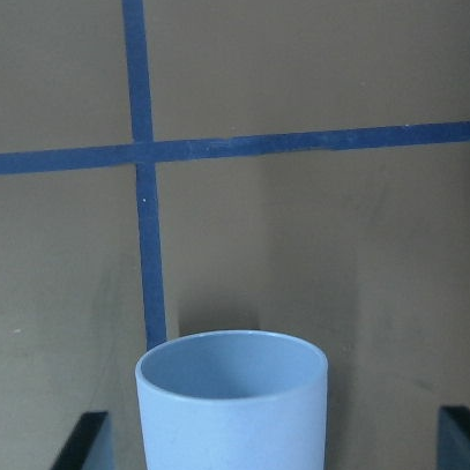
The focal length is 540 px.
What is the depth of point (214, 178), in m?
0.250
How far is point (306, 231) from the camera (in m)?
0.253
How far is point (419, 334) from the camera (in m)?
0.257
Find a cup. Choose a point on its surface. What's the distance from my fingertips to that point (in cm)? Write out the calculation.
Where the fingertips would meet: pixel (270, 421), depth ≈ 16.0 cm
Cup: pixel (211, 440), depth ≈ 18.0 cm
Forward = object depth − fingertip depth = 18.0 − 16.0 = 2.0 cm
Right of the fingertips ≈ -1.8 cm
Down from the fingertips ≈ 1.4 cm
Distance = √(forward² + right² + down²) = √(2.0² + (-1.8)² + 1.4²) = 3.0 cm
